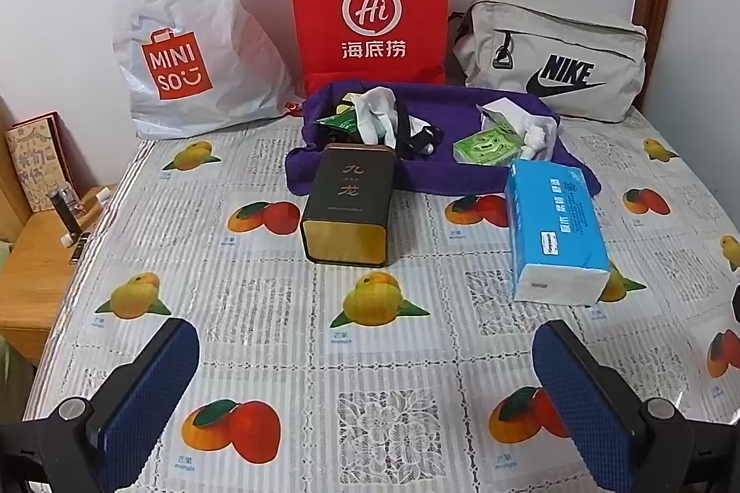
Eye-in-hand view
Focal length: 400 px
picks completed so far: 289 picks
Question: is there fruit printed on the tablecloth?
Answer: Yes, the tablecloth has fruit printed on it.

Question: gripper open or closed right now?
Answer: Open, jaws wide apart.

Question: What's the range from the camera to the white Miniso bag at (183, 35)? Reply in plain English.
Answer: Depth: 44.1 centimeters.

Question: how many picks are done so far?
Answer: 289 picks are done so far.

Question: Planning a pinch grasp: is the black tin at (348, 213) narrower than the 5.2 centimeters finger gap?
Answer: no

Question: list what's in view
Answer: A Miniso bag, a red bag, a Nike bag, a purple bin with small items, a black and gold tin, a blue and white tissue pack, and a small wooden stand with a few things on it.

